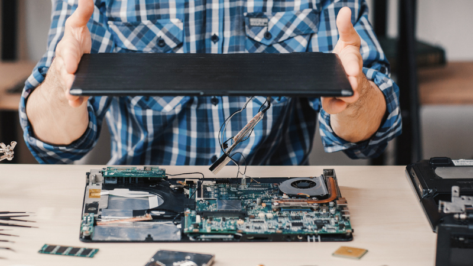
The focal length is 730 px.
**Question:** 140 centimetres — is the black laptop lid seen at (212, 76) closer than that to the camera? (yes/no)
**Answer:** yes

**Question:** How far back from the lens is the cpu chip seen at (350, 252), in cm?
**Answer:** 91.9

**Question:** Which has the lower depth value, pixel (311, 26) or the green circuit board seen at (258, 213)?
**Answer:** green circuit board seen at (258, 213)

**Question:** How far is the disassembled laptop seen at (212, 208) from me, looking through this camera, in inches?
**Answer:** 38.3

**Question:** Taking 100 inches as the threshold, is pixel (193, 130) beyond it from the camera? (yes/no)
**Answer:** no

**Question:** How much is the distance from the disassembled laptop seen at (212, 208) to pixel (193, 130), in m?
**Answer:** 0.395

